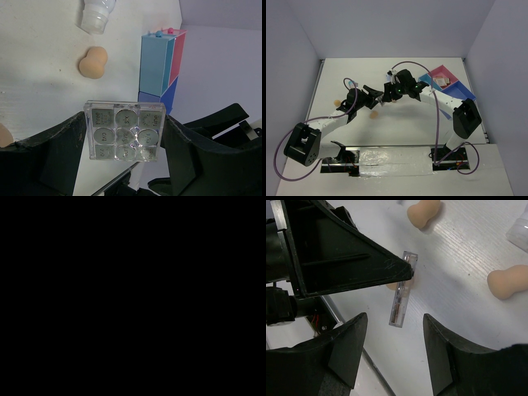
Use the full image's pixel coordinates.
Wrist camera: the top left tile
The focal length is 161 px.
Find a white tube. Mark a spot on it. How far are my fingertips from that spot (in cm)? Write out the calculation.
Where the fingertips would meet: at (124, 117), depth: about 14.9 cm
White tube: at (96, 16), depth: about 21.3 cm
Forward = object depth - fingertip depth = 21.3 - 14.9 = 6.4 cm
Right of the fingertips: about -4.0 cm
Down from the fingertips: about -12.7 cm
Distance = sqrt(forward^2 + right^2 + down^2) = sqrt(6.4^2 + (-4.0)^2 + (-12.7)^2) = 14.8 cm
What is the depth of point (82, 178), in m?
0.348
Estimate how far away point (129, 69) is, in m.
0.405
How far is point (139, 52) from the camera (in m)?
0.432
